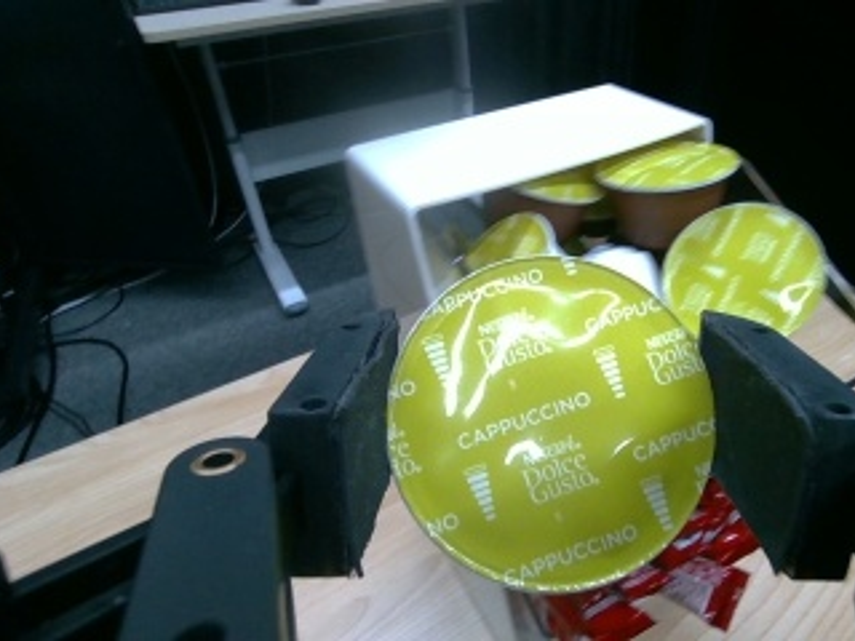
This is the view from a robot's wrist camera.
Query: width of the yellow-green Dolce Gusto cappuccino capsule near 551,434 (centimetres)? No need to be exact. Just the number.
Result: 5
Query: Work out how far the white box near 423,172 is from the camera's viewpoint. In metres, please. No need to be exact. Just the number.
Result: 0.21
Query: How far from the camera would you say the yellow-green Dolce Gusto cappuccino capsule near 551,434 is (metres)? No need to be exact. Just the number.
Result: 0.08
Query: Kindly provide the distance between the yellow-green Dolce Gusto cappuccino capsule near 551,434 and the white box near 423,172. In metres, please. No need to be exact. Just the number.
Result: 0.15
